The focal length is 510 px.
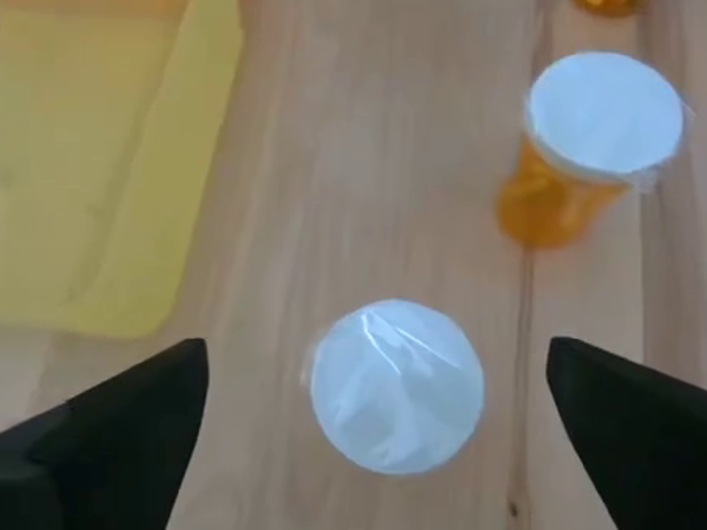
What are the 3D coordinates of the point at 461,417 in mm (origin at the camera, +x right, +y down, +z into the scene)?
(27, 38, 126)

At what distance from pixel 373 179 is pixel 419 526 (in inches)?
5.43

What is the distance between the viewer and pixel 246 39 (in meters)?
0.26

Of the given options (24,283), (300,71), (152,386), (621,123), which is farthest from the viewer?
(300,71)

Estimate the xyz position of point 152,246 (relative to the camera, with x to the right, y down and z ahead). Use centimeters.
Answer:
(-8.6, -0.8, 21.4)

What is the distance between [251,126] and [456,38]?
4.27 inches

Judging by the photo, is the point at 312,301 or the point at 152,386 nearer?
the point at 152,386

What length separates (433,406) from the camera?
12.6cm

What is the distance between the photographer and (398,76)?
24.3 cm

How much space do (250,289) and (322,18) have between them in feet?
0.48

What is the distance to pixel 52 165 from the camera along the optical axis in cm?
23.2

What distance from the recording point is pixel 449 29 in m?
0.25

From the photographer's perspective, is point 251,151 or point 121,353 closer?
point 121,353

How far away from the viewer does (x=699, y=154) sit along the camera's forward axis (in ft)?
0.73

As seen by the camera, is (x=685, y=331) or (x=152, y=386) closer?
(x=152, y=386)

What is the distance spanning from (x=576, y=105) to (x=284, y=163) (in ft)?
0.40

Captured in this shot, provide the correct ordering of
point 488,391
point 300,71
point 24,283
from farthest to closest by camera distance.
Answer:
point 300,71, point 24,283, point 488,391

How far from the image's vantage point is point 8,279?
213 mm

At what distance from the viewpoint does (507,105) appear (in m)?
0.23

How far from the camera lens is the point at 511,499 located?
0.18 metres

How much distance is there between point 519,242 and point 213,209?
0.429ft

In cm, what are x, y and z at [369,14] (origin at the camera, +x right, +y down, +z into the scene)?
(0.7, -12.6, 25.7)

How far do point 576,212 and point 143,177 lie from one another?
182 mm
